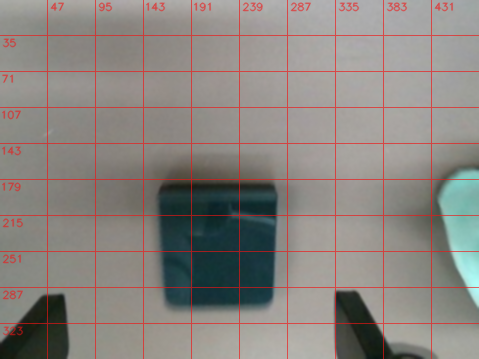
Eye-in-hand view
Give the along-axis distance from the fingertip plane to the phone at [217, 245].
0.111 m
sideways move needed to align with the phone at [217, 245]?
0.003 m to the right
